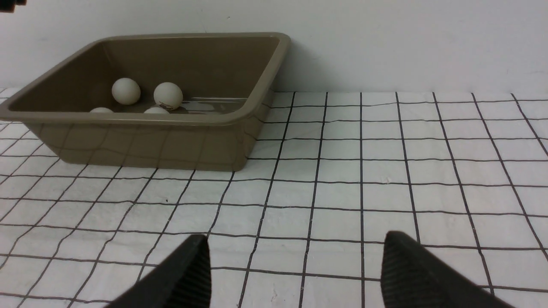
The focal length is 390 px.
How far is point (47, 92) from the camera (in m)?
0.491
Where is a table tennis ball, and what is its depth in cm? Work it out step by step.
Location: (126, 90)
Endpoints: (126, 78), (126, 105)
Span in the image = 105 − 78 = 27 px
True span ≈ 4.0 cm
Depth = focal length × true span ÷ span in the image = 390 × 4.0 ÷ 27 = 57.8 cm
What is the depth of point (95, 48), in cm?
57.2
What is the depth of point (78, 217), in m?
0.416
